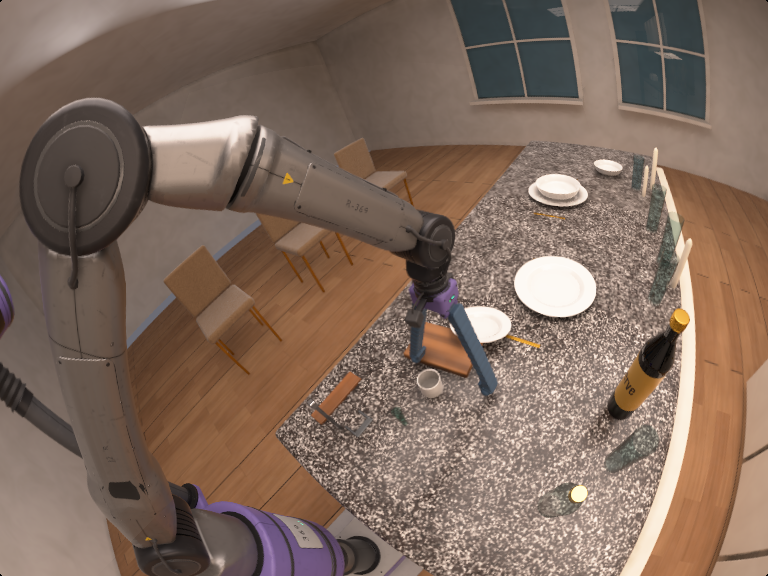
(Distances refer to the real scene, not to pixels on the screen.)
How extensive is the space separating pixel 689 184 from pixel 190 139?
484.1 centimetres

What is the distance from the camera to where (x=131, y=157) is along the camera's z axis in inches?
5.25

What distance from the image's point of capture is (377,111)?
214.81 inches

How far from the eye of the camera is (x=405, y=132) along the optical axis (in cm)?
546.1

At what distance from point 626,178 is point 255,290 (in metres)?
3.638

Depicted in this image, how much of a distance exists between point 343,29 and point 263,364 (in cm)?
628.9

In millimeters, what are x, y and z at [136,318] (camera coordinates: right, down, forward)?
(-4447, 548, 3821)

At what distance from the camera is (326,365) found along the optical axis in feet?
6.793

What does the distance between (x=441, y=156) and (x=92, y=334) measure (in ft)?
17.119

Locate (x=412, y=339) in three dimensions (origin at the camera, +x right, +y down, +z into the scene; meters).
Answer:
(0.069, 0.125, 0.690)

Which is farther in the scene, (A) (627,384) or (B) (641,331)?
(B) (641,331)

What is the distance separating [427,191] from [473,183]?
2.067 feet

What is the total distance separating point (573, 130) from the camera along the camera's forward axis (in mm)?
3315

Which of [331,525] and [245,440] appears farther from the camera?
[245,440]

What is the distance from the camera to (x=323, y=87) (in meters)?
5.363

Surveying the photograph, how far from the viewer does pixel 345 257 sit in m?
3.092

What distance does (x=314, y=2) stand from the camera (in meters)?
2.470

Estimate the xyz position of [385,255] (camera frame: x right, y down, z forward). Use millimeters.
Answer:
(15, -326, 2878)

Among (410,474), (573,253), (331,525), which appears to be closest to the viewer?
(410,474)

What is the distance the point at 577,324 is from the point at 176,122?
580.4 cm

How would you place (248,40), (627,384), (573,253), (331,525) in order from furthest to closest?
(248,40), (331,525), (573,253), (627,384)

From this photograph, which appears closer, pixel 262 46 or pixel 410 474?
pixel 410 474

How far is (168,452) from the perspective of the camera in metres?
1.782
